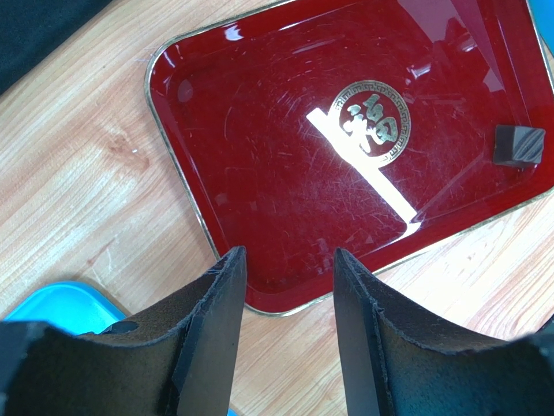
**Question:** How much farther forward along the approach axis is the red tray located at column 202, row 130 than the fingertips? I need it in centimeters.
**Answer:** 9.9 centimeters

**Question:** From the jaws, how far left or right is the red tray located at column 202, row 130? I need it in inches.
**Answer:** 2.1 inches left

